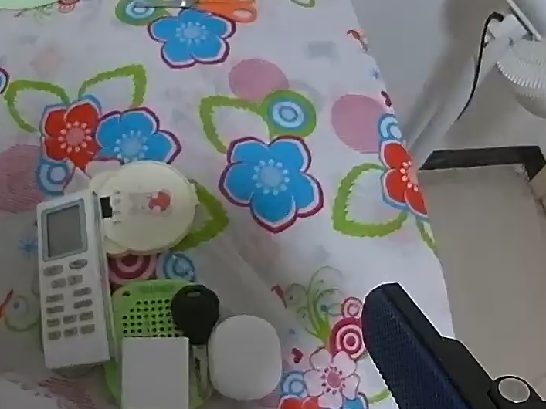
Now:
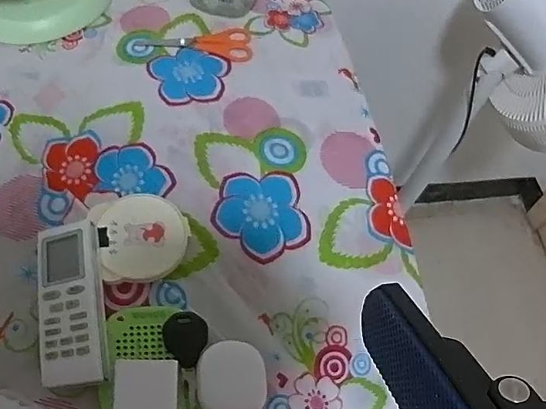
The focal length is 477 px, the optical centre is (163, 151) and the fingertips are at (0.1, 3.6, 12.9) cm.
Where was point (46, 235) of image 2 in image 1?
[46, 207]
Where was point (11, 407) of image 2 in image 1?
[14, 390]
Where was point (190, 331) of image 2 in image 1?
[200, 306]
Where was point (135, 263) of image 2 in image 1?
[140, 234]
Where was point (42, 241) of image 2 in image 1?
[41, 213]
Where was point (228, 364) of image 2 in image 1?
[240, 340]
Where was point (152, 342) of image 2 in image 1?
[160, 317]
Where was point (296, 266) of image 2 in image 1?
[309, 235]
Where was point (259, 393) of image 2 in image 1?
[274, 370]
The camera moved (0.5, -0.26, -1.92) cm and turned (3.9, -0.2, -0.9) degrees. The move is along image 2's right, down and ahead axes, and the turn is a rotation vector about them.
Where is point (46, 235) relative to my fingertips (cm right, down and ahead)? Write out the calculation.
Same point in image 1: (46, 207)
Lens distortion: small
Corrected for the turn = (46, 207) rotated by (-3.9, 0.2, 0.9) degrees = (45, 238)
Shift in y = 238 - 235 = 3 px, too small to triangulate
Depth by eye ≈ 34.7 cm
Right of the camera ≈ -8.8 cm
Down from the camera ≈ 6.3 cm
Offset = (right, down, depth) - fingertips = (-8.8, 6.3, 34.7) - (0.1, 3.6, 12.9) = (-8.9, 2.7, 21.8) cm
Would closing now pinch that exact spot? no
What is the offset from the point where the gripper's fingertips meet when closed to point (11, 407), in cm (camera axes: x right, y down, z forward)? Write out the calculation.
Same point in image 1: (14, 390)
Lens distortion: too large to triangulate
Depth by eye ≈ 25.8 cm
Right of the camera ≈ -9.6 cm
Down from the camera ≈ 16.1 cm
Offset = (right, down, depth) - fingertips = (-9.6, 16.1, 25.8) - (0.1, 3.6, 12.9) = (-9.7, 12.5, 12.9) cm
Would closing now pinch that exact spot? no
